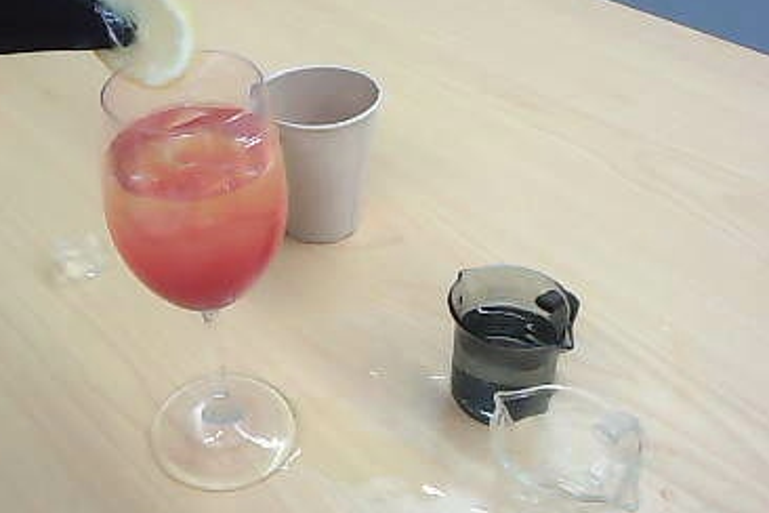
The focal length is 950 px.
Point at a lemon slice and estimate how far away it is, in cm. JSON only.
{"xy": [158, 55], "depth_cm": 38.9}
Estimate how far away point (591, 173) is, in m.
0.648
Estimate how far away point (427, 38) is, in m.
0.816
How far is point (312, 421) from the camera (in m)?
0.494
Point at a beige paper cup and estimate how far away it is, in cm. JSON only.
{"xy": [322, 104], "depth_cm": 60.8}
